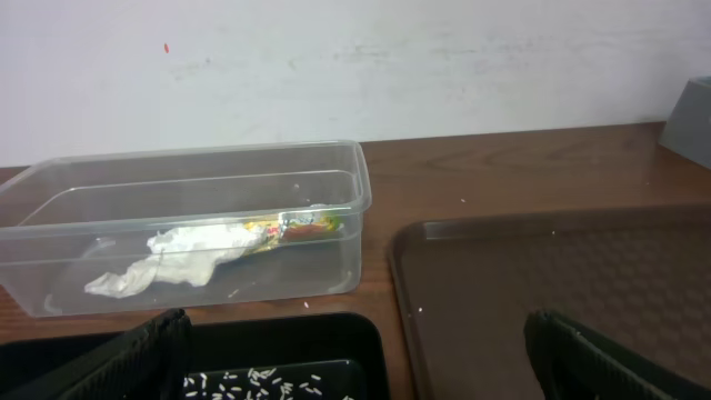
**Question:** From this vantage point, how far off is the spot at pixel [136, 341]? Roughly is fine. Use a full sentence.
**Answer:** From the lens, the spot at pixel [136, 341] is about 7 centimetres away.

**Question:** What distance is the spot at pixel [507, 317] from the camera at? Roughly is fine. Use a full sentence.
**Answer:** The camera is separated from the spot at pixel [507, 317] by 30 centimetres.

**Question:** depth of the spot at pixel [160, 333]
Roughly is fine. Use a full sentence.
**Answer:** The estimated depth of the spot at pixel [160, 333] from the camera is 8 centimetres.

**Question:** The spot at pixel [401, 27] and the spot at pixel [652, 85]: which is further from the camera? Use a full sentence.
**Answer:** Of the spot at pixel [401, 27] and the spot at pixel [652, 85], the one farther from the camera is the spot at pixel [652, 85].

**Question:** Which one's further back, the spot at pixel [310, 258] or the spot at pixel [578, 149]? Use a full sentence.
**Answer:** Between the spot at pixel [310, 258] and the spot at pixel [578, 149], the one lying at greater depth is the spot at pixel [578, 149].

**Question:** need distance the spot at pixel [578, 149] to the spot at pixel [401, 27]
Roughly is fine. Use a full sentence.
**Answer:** The Euclidean distance from the spot at pixel [578, 149] to the spot at pixel [401, 27] measures 34 centimetres.

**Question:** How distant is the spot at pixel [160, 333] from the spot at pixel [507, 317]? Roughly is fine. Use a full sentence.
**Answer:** distance from the spot at pixel [507, 317] to the spot at pixel [160, 333] is roughly 28 centimetres

